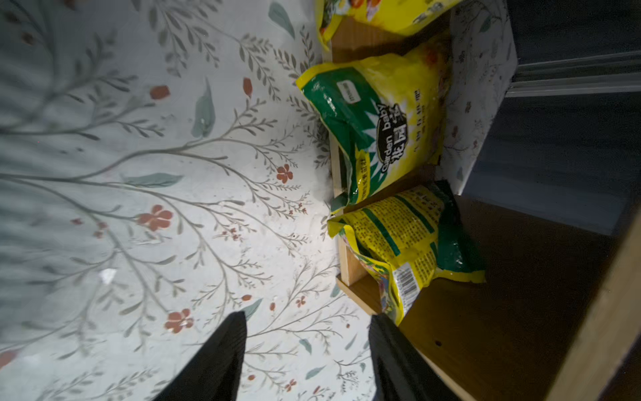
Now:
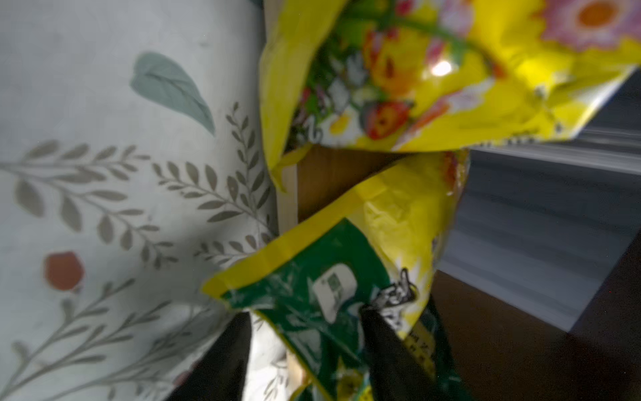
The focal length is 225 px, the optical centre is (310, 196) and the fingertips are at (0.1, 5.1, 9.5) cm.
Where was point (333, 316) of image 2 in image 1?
[349, 101]
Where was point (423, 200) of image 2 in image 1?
[404, 68]
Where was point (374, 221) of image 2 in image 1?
[371, 76]
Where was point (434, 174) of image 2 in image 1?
[417, 57]
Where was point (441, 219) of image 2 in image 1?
[422, 81]
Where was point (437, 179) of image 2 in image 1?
[419, 60]
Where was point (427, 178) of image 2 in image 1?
[411, 59]
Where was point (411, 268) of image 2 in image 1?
[400, 103]
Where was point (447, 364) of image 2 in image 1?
[457, 227]
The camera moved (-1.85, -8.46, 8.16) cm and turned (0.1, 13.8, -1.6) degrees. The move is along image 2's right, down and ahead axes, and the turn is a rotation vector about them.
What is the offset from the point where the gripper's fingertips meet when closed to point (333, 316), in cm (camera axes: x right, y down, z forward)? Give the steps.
Match in image 1: (349, 101)
Lens distortion: small, but non-square pixels can throw off triangulation
Depth ≈ 6.3 cm
Right of the camera ≈ 0.6 cm
Down from the camera ≈ 3.1 cm
From the fingertips = (right, down, depth) - fingertips = (0.6, 3.1, 6.3) - (0.1, 5.1, 9.5) = (0.5, -2.0, -3.2) cm
Is that point where the fingertips would close? no
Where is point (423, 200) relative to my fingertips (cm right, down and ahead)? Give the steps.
Match in image 1: (404, 68)
Lens distortion: small, but non-square pixels can throw off triangulation
Depth ≈ 9.2 cm
Right of the camera = (x - centre x) * depth / focal length = (423 - 310) * 9.2 / 225 = 4.6 cm
Down from the camera = (y - centre y) * depth / focal length = (200 - 196) * 9.2 / 225 = 0.2 cm
From the fingertips = (right, down, depth) - fingertips = (4.6, 0.2, 9.2) - (0.1, 5.1, 9.5) = (4.5, -4.9, -0.3) cm
Is that point where the fingertips would close? no
